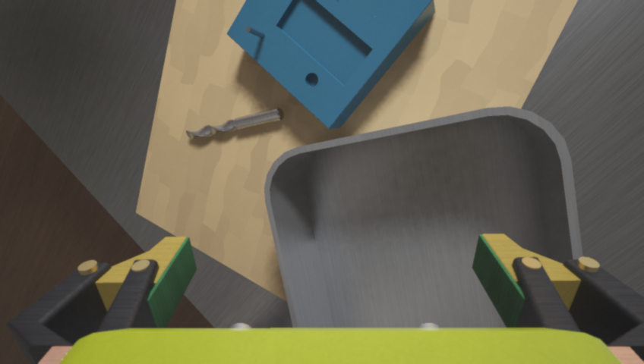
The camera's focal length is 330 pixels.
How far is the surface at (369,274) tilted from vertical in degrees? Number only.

90

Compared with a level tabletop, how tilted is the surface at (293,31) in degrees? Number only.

0

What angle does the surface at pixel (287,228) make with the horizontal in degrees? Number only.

90

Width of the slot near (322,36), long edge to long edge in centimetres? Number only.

4

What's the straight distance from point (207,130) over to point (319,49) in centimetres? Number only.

16

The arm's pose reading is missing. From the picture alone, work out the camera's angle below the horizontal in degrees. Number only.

67

